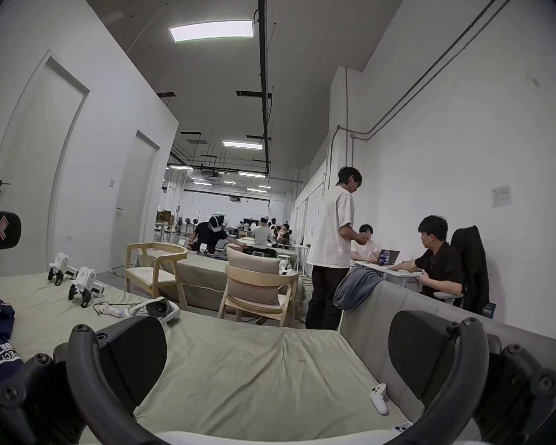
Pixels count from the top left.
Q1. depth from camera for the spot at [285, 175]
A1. 8.697 meters

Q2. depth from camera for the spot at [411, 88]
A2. 2.066 meters

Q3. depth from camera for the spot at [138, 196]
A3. 2.948 meters

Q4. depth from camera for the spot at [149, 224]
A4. 3.365 meters

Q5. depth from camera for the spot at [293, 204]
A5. 8.231 meters

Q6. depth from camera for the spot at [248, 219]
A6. 8.004 meters

